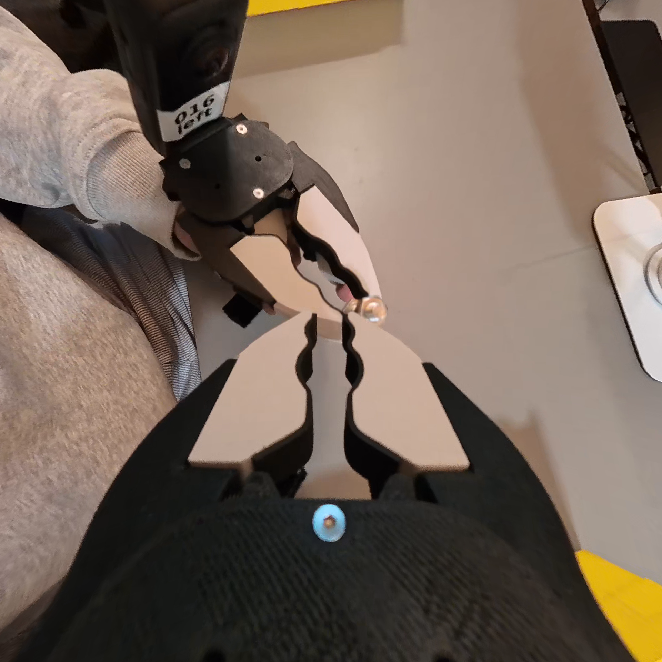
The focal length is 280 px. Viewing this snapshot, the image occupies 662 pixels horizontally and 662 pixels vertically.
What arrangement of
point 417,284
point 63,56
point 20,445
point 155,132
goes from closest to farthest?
point 155,132 < point 20,445 < point 417,284 < point 63,56

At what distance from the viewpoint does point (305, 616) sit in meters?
0.04

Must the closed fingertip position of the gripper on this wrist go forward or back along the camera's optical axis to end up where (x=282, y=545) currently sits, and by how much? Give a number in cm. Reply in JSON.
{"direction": "back", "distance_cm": 9.8}

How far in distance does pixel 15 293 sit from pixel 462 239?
1.391 feet

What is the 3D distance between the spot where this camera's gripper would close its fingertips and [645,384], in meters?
0.41

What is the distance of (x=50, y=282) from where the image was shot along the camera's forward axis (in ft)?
0.78

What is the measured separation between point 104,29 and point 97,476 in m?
1.06

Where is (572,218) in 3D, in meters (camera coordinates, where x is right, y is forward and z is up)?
(0.298, 0.343, 0.139)

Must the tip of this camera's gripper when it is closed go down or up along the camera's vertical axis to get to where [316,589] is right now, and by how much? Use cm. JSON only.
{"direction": "down", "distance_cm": 4.7}

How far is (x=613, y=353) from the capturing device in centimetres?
32.4

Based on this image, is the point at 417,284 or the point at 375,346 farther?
the point at 417,284

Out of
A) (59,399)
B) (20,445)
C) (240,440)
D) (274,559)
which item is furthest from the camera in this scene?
(59,399)

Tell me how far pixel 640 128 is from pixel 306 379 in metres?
0.59

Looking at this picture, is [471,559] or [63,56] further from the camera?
[63,56]

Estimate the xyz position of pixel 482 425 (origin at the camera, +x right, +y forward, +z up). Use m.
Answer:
(0.041, 0.075, -0.026)

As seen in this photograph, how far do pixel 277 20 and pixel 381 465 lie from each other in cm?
48.4

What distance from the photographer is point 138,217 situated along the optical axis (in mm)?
216

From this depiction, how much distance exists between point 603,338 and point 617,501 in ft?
0.58

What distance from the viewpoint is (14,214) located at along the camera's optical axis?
0.29m

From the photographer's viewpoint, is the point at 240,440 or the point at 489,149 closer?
the point at 240,440

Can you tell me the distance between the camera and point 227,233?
16.2 cm

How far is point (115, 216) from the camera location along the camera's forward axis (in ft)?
0.73

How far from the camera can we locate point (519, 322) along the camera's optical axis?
1.033 ft

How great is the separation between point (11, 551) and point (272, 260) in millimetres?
218

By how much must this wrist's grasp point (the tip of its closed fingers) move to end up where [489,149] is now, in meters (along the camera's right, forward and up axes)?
(0.195, 0.197, 0.217)

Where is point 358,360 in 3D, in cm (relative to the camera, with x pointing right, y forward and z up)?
(1.0, 9.7, -1.0)

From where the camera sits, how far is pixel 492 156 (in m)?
0.34
